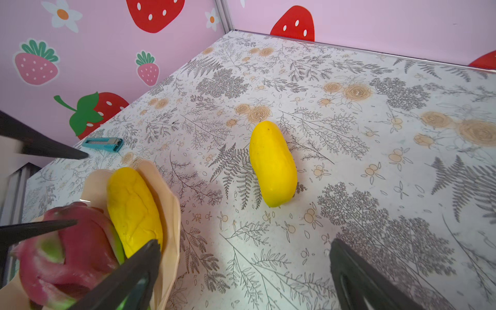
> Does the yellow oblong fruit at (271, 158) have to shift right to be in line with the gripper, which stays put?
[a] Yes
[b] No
b
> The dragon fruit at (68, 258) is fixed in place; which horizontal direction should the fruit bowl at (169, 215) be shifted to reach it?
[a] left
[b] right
a
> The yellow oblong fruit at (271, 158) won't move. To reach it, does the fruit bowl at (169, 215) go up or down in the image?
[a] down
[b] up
b
